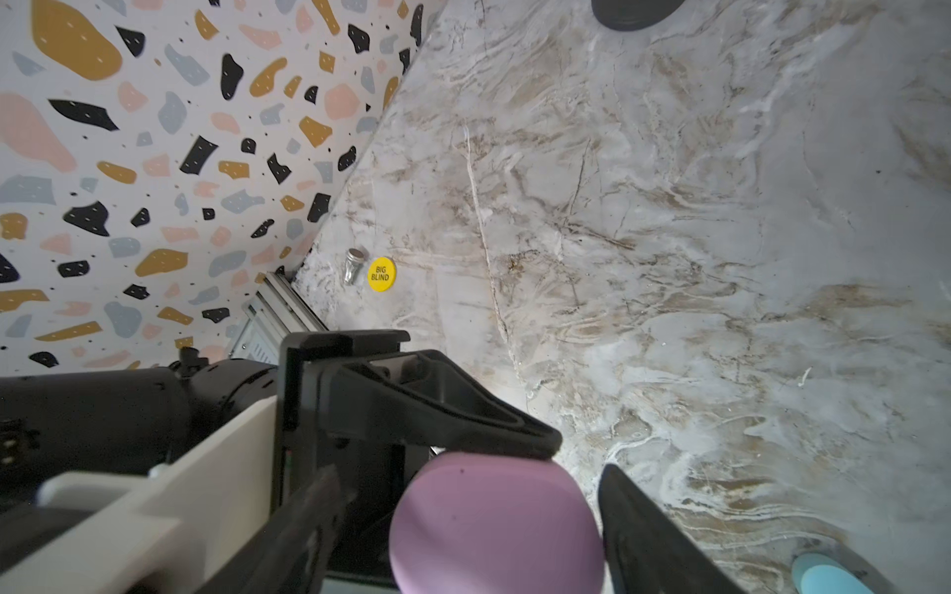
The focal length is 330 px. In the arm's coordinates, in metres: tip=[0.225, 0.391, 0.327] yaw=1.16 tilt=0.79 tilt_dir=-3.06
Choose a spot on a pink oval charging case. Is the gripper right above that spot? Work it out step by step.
Pink oval charging case: at (494, 525)
Going straight down, the gripper lands at: (470, 484)
Error right in the picture ~ 0.009 m
Error up in the picture ~ -0.007 m
Picture right, in the arm's axes = (cos(yaw), sin(yaw)) = (cos(1.16), sin(1.16)) = (0.399, 0.917)
Picture up, in the arm's axes = (-sin(yaw), cos(yaw)) = (-0.917, 0.399)
Move = error right * picture right + error up * picture up = 0.009 * (0.399, 0.917) + (-0.007) * (-0.917, 0.399) = (0.010, 0.005) m
New position = tip + move = (0.225, 0.391) + (0.010, 0.005) = (0.235, 0.396) m
Length of the move = sqrt(0.010**2 + 0.005**2) = 0.011 m
Lined up (within 0.02 m)? 0.011 < 0.02, so yes
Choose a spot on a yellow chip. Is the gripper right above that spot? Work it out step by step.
Yellow chip: at (381, 274)
Going straight down, the gripper lands at: (470, 484)
Error right in the picture ~ -0.288 m
Error up in the picture ~ 0.163 m
Picture right, in the arm's axes = (cos(yaw), sin(yaw)) = (cos(1.16), sin(1.16)) = (0.399, 0.917)
Picture up, in the arm's axes = (-sin(yaw), cos(yaw)) = (-0.917, 0.399)
Move = error right * picture right + error up * picture up = -0.288 * (0.399, 0.917) + 0.163 * (-0.917, 0.399) = (-0.264, -0.199) m
New position = tip + move = (0.225, 0.391) + (-0.264, -0.199) = (-0.039, 0.192) m
Length of the move = sqrt((-0.264)**2 + (-0.199)**2) = 0.331 m
Lined up (within 0.02 m)? 0.331 >= 0.02, so no
